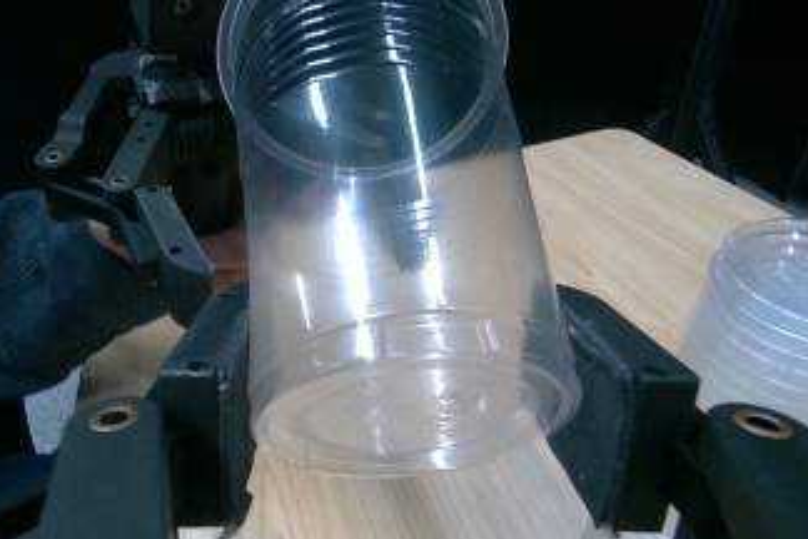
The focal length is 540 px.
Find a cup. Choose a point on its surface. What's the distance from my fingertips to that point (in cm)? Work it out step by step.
Where the fingertips would meet: pixel (388, 330), depth ≈ 11.2 cm
Cup: pixel (415, 375), depth ≈ 7.1 cm
Forward = object depth - fingertip depth = 7.1 - 11.2 = -4.1 cm
Right of the fingertips ≈ 0.0 cm
Down from the fingertips ≈ 0.4 cm
Distance = √(forward² + right² + down²) = √((-4.1)² + 0.0² + 0.4²) = 4.1 cm
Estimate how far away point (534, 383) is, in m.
0.07
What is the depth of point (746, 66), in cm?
125.8
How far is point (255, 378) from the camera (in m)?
0.08
